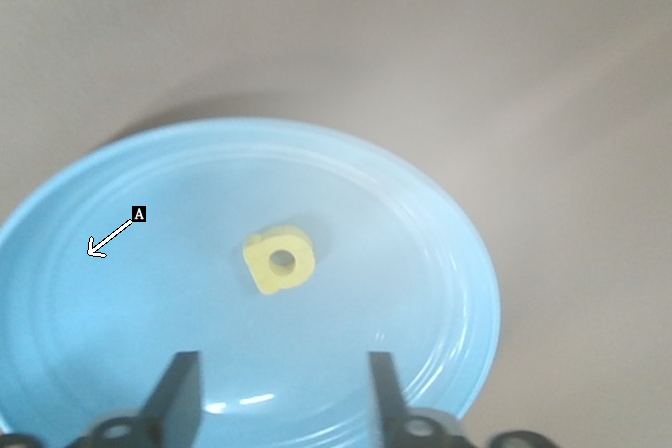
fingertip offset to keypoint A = Left 7.2 cm; up 3.1 cm; forward 3.3 cm.
